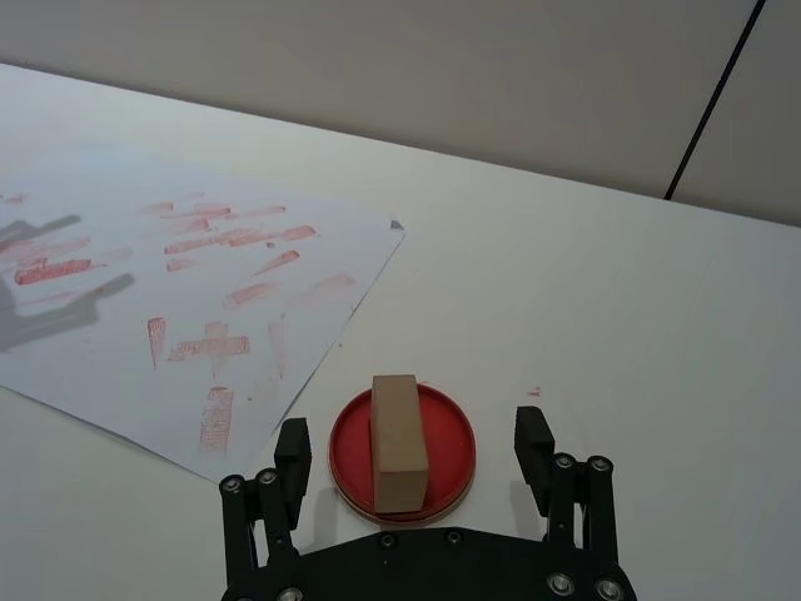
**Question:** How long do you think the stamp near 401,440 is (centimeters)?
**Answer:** close to 5.2 centimetres

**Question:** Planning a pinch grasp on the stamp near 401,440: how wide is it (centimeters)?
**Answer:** 1.9 centimetres or so.

